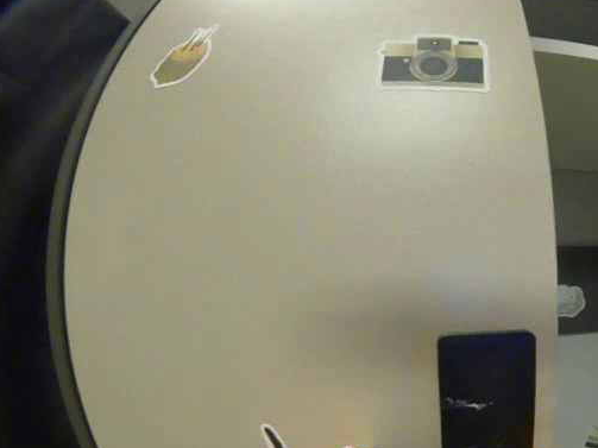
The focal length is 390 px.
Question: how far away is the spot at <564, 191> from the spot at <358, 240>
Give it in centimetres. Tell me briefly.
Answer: approx 37.3 cm

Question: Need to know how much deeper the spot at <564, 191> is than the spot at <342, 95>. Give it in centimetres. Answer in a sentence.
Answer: Depth difference is 21.4 cm.

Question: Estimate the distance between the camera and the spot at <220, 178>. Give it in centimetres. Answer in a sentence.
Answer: The depth is 16.8 cm.

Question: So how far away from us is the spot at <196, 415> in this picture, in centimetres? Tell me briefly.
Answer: Approximately 15.3 cm.

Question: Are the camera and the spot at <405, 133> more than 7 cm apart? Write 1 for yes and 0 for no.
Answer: 1

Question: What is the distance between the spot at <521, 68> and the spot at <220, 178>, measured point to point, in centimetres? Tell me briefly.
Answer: About 14.4 cm.

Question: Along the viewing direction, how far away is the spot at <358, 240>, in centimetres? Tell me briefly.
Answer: 14.3 cm or so.

